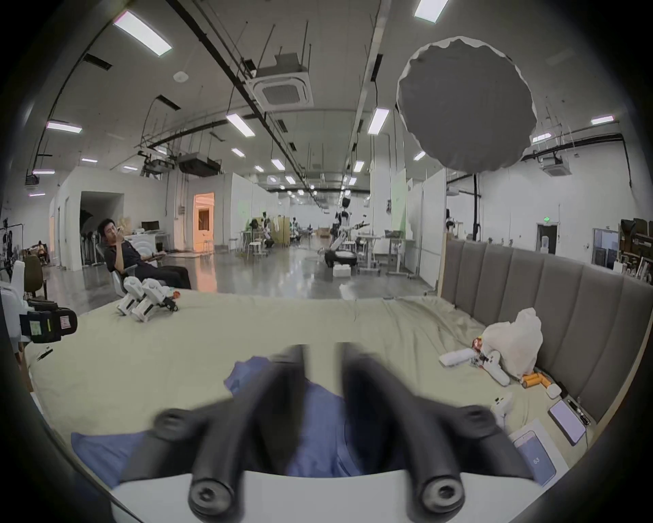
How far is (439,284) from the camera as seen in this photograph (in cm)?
104.3

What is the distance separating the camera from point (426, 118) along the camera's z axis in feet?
2.62

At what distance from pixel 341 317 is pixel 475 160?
1.17 metres

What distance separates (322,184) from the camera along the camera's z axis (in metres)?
7.68

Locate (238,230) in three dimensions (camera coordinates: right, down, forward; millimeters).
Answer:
(-3303, -1201, 6700)

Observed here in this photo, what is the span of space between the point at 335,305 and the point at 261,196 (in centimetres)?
741.8

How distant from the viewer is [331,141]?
21.267 ft

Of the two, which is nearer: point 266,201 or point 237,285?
point 237,285

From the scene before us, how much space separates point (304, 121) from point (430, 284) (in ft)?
20.96

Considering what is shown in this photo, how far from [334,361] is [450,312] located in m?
0.63

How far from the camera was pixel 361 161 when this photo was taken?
6.32 m

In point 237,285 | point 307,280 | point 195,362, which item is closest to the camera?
point 195,362

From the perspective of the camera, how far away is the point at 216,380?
0.39m

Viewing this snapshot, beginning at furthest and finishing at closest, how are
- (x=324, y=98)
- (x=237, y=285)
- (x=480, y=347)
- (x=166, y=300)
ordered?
1. (x=324, y=98)
2. (x=237, y=285)
3. (x=166, y=300)
4. (x=480, y=347)

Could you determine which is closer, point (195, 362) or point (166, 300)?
point (195, 362)

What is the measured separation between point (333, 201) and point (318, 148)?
91.83 inches

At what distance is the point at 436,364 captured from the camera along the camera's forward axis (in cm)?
47.1

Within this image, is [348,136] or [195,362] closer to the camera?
[195,362]

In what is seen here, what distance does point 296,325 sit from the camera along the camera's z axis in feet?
2.47

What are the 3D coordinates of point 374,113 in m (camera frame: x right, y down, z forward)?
(1.021, -3.143, 3.244)

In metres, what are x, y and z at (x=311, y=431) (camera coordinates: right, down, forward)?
(-0.031, 0.335, 0.286)

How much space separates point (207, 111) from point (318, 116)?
3.55 metres

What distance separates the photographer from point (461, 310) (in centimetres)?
80.1
